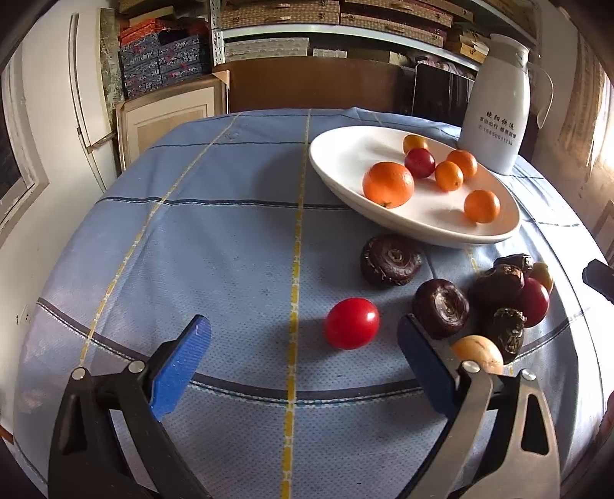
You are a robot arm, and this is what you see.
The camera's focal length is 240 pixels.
Let me know whether the spot at (x=284, y=301) is farther from the camera than 19 cm. Return JSON.
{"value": false}
camera to the spot at (x=411, y=230) distance pls
In centimeters, please. Return JSON.
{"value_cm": 15.5}
From the camera, how far is the spot at (x=323, y=446)? In centimeters, please. Return JSON.
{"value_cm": 9.0}
Checking: how far is the spot at (x=180, y=182) from my camera right now? In centimeters, please. Return JSON.
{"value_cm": 25.5}
